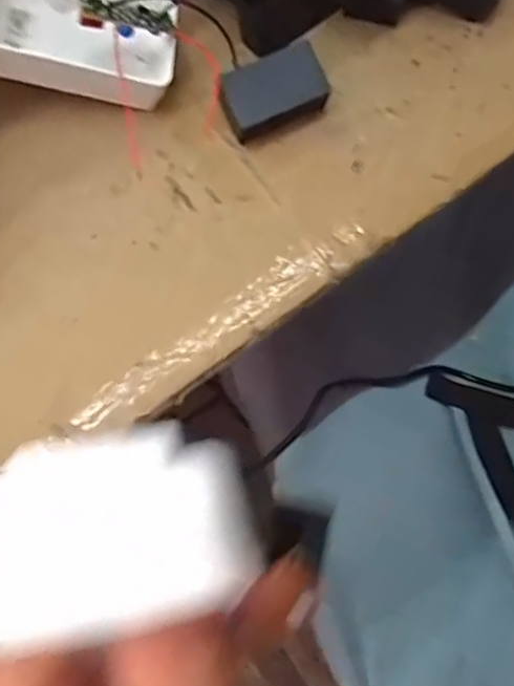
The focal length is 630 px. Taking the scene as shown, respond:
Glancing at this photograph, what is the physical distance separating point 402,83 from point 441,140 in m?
0.04

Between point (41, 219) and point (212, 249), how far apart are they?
0.277ft

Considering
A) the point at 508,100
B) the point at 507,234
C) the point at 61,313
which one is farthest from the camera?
the point at 507,234

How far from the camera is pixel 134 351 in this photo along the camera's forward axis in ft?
0.95

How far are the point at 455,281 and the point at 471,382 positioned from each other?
0.20 m

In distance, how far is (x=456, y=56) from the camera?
32.9cm

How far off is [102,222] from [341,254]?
11.6cm

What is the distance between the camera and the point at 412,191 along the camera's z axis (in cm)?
30.7

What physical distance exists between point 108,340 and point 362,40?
0.663 feet

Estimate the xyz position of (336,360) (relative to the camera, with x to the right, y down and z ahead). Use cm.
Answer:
(9.6, 2.1, 76.9)

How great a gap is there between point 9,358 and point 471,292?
526 mm

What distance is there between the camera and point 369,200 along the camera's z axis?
30.5cm

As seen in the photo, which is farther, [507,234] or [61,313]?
[507,234]

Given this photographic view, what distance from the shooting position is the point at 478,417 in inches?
19.71

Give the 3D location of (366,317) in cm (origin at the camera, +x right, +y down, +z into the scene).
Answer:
(12.6, -3.0, 73.4)

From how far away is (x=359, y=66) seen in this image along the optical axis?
32.6 cm

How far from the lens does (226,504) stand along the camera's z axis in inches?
4.52

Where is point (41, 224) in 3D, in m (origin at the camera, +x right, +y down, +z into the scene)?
(-0.105, -0.057, 0.304)

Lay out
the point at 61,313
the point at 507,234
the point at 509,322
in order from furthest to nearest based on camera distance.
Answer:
the point at 507,234, the point at 509,322, the point at 61,313

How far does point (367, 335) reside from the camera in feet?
2.45

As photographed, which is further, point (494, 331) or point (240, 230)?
point (494, 331)

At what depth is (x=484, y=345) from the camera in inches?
19.97

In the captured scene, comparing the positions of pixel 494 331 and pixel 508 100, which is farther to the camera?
pixel 494 331
